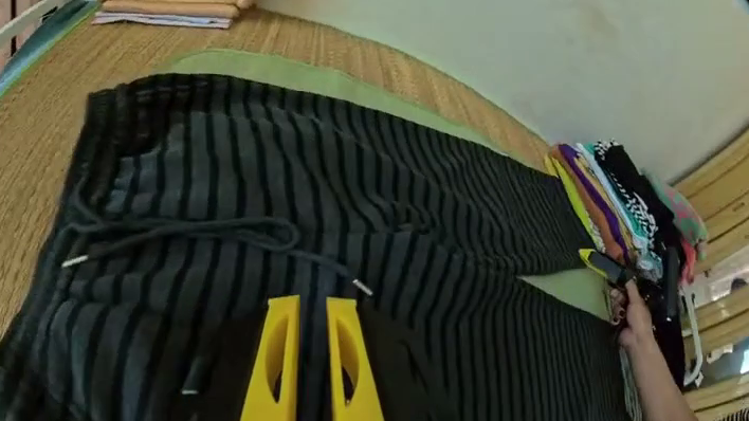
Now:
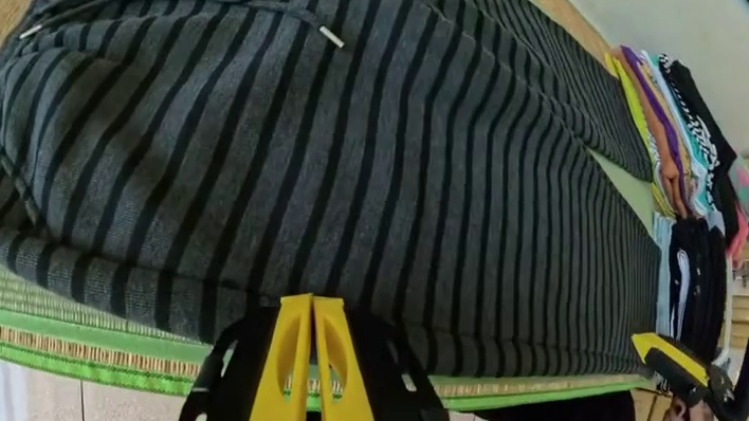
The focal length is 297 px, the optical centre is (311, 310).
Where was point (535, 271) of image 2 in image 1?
[516, 420]
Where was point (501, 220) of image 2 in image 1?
[488, 395]
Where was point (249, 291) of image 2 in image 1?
out of view
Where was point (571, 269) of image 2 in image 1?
[543, 402]
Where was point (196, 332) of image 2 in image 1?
out of view
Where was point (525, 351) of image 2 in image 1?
out of view
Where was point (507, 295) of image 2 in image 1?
out of view
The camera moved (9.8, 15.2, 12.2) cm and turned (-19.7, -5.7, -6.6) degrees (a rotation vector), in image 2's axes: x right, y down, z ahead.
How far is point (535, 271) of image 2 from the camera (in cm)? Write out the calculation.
Same point in image 1: (516, 420)
Lens distortion: too large to triangulate
Estimated depth ≈ 36.2 cm
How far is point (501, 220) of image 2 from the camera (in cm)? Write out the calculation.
Same point in image 1: (488, 395)
Lens distortion: too large to triangulate
Estimated depth ≈ 34.8 cm
